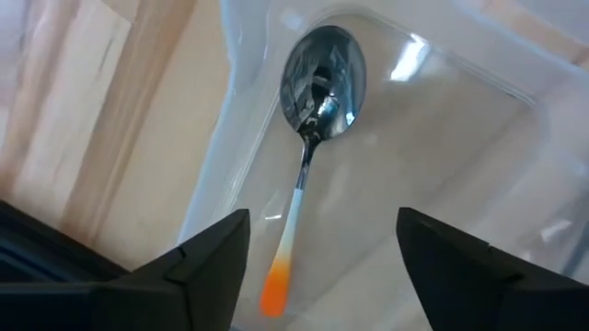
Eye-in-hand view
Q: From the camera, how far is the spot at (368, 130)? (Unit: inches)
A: 5.6 inches
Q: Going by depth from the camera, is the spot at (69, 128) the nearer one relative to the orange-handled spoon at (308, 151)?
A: No
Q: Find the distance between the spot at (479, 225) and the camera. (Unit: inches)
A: 6.2 inches
